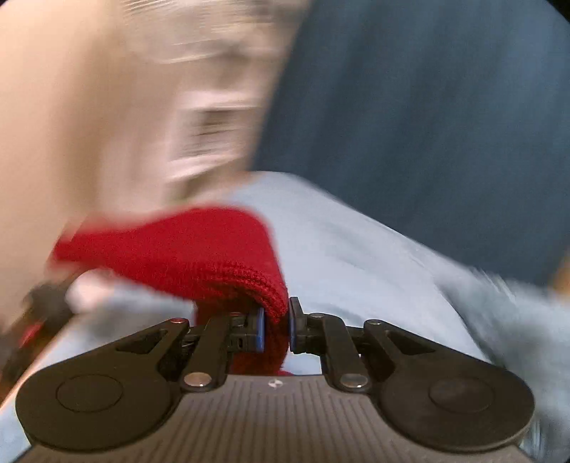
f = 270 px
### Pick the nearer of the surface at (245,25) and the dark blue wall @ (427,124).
the surface at (245,25)

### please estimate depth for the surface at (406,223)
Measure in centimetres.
113.7 centimetres

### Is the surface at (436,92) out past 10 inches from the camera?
yes

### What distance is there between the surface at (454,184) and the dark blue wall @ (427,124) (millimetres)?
296 millimetres

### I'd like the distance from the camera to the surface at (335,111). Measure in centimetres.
98.6 centimetres

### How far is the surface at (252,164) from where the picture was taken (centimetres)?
117.7 centimetres

